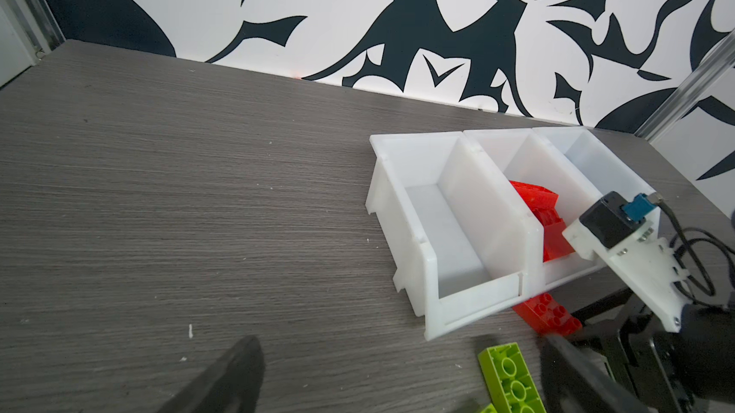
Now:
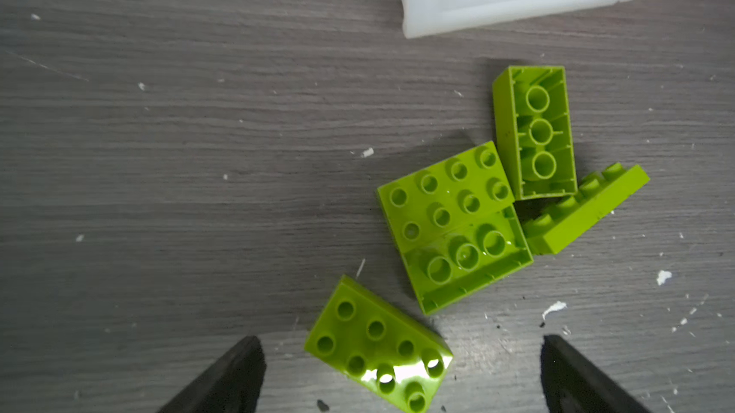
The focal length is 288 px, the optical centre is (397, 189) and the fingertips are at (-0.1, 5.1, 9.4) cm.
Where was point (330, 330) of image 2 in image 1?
out of view
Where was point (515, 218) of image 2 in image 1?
out of view
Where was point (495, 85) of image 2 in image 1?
[480, 357]
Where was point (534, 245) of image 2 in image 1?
out of view
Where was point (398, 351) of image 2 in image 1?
out of view
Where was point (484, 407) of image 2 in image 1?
out of view
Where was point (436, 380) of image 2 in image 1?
out of view
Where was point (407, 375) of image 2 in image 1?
out of view
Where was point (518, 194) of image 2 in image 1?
out of view
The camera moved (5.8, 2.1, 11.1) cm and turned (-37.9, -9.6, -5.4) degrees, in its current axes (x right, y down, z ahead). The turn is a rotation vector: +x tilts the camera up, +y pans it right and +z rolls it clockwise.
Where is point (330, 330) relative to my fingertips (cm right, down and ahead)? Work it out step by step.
Same point in image 1: out of view, so can't triangulate
Depth ≈ 13.0 cm
Right of the camera ≈ -3.0 cm
Down from the camera ≈ 6.0 cm
From the fingertips = (right, down, depth) − fingertips = (-3.0, 6.0, 13.0) − (-0.1, 5.1, 9.4) = (-2.9, 0.9, 3.6) cm
Between the fingers? no
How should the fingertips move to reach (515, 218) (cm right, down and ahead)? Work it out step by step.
Same point in image 1: out of view, so can't triangulate
Depth ≈ 15.0 cm
Right of the camera = (x − centre x) × depth ÷ focal length = (515 − 397) × 15.0 ÷ 288 = 6.1 cm
Down from the camera = (y − centre y) × depth ÷ focal length = (218 − 189) × 15.0 ÷ 288 = 1.5 cm
From the fingertips = (right, down, depth) − fingertips = (6.1, 1.5, 15.0) − (-0.1, 5.1, 9.4) = (6.2, -3.6, 5.6) cm
Between the fingers? no
